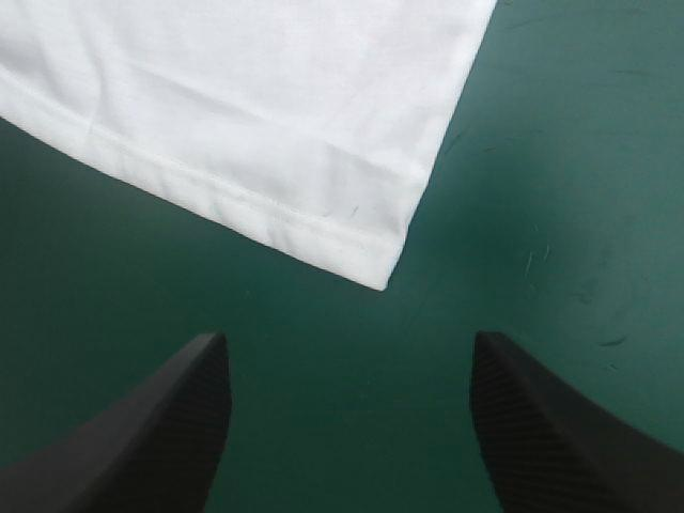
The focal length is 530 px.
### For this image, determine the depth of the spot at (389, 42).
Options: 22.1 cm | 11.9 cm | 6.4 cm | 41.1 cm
22.1 cm

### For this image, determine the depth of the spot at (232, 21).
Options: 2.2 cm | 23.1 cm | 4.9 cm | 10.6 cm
23.1 cm

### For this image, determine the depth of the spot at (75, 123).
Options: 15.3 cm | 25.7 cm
25.7 cm

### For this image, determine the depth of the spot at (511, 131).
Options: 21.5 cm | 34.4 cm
21.5 cm

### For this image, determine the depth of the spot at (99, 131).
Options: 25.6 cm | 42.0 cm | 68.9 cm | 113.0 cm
25.6 cm

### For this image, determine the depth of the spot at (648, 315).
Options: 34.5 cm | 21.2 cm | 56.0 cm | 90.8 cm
21.2 cm

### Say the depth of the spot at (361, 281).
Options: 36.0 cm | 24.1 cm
24.1 cm

